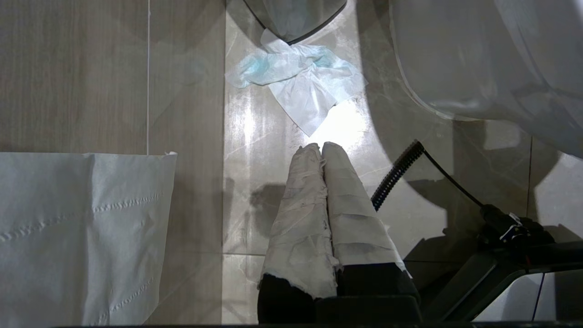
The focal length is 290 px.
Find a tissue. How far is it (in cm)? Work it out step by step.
Position in the image: (312, 80)
Endpoints: (279, 104), (318, 45)
Span in pixels = sqrt((318 - 279)^2 + (104 - 45)^2) = 71 px
True span ≈ 14.0 cm
Depth = focal length * true span / span in pixels = 290 * 14.0 / 71 = 57.2 cm
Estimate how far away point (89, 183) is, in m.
0.112
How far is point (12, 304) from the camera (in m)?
0.085
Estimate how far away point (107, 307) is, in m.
0.133
